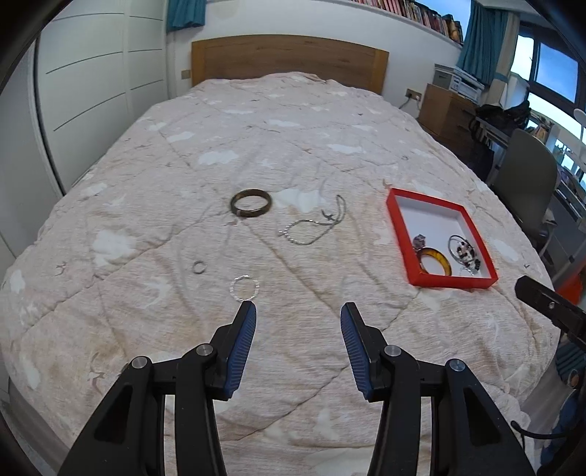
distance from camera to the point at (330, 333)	0.258 m.
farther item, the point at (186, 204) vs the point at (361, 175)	The point at (361, 175).
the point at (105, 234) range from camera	0.302 m.
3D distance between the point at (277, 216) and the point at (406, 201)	0.270 m.
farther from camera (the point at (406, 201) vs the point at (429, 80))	The point at (429, 80).
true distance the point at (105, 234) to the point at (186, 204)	0.174 m.
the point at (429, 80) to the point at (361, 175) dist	1.901 m.
